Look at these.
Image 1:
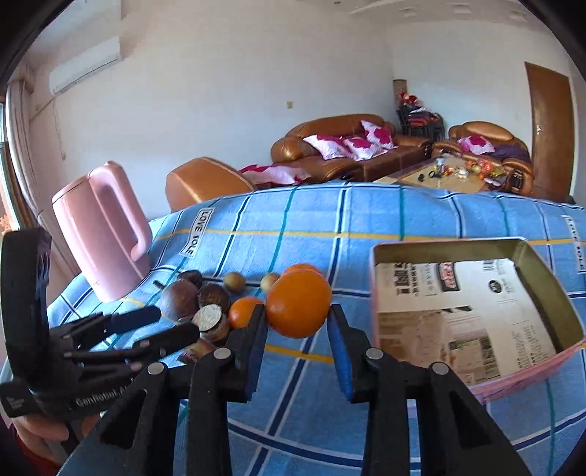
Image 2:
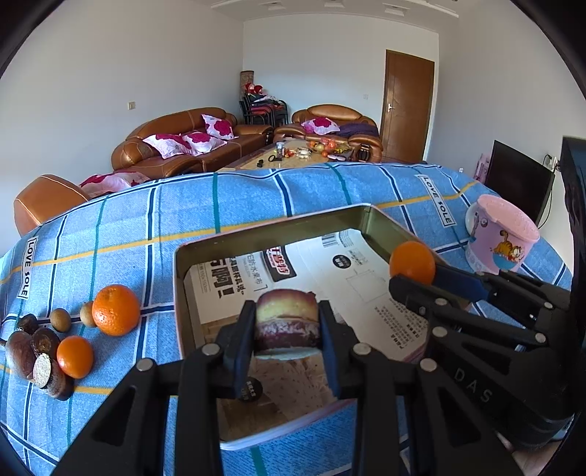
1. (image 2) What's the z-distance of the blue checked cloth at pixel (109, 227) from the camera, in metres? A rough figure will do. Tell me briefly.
Depth: 0.20 metres.
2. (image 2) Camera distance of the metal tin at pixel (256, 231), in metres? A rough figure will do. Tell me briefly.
Depth: 0.20 metres.
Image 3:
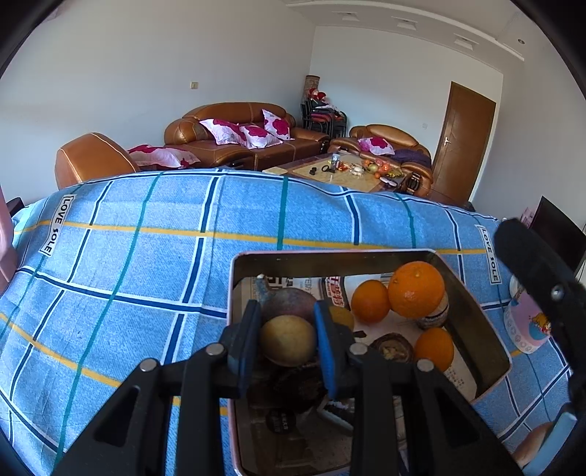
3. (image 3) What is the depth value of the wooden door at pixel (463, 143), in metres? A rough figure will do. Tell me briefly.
Roughly 2.61 metres from the viewpoint.
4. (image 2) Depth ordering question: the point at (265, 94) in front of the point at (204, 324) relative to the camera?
nope
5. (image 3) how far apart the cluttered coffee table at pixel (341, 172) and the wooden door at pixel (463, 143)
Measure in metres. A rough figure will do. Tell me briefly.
Close to 3.12 metres.
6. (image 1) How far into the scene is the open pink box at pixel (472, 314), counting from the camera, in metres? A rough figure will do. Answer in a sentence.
It's 0.16 metres away.
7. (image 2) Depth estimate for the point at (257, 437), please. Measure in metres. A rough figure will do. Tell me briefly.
Estimated at 0.07 metres.
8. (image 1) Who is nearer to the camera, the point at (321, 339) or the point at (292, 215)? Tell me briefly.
The point at (321, 339), it seems.
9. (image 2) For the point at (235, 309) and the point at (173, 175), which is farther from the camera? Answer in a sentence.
The point at (173, 175) is further away.
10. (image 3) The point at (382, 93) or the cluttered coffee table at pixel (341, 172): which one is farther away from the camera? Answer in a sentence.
The point at (382, 93) sits farther back.
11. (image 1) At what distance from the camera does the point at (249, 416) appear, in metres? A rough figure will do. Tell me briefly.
Estimated at 0.13 metres.
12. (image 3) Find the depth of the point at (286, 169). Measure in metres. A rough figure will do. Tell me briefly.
Estimated at 1.45 metres.
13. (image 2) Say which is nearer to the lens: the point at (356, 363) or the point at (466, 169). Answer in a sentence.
The point at (356, 363) is closer.
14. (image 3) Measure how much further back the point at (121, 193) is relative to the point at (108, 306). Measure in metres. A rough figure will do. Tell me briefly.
Approximately 0.06 metres.
